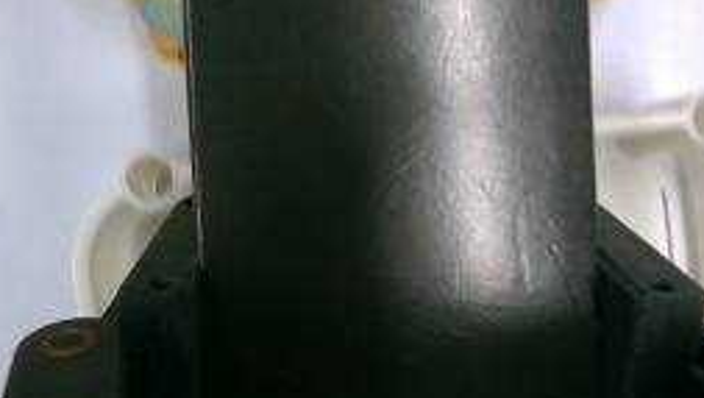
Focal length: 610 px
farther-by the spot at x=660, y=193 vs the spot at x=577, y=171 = 0.134 m.
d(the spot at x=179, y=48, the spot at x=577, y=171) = 0.135 m.
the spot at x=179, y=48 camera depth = 0.180 m.
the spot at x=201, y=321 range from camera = 0.078 m.
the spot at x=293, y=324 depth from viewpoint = 0.079 m.
